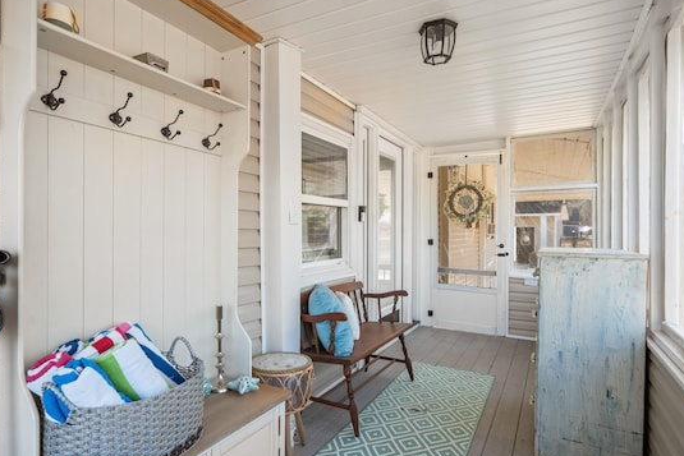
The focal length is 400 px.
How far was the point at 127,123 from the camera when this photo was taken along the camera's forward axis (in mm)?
1668

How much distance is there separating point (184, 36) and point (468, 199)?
12.8 feet

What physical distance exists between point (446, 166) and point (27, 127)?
15.1 feet

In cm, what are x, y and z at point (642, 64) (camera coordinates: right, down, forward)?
(183, -100, 249)

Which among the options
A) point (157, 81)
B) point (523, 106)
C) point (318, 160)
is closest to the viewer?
point (157, 81)

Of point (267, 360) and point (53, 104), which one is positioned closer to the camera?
point (53, 104)

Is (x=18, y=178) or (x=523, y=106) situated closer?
(x=18, y=178)

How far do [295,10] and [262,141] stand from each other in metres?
0.75

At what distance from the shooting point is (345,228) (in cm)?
343

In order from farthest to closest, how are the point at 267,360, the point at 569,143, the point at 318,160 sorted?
1. the point at 569,143
2. the point at 318,160
3. the point at 267,360

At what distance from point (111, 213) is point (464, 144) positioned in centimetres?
441

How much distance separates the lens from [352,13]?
7.00 ft

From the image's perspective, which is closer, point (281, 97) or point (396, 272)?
point (281, 97)

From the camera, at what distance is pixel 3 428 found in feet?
4.05

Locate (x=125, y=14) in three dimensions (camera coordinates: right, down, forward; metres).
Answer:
(-0.92, -0.90, 1.69)

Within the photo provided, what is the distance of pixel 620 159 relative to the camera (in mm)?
3228

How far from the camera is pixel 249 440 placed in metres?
1.68

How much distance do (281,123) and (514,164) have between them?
3422 mm

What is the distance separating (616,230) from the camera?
3.35 metres

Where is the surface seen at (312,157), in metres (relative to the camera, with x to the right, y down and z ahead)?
(-0.22, -0.53, 3.01)

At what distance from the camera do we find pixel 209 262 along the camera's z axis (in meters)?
2.07

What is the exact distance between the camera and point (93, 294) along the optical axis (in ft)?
5.13

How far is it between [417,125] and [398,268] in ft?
5.28
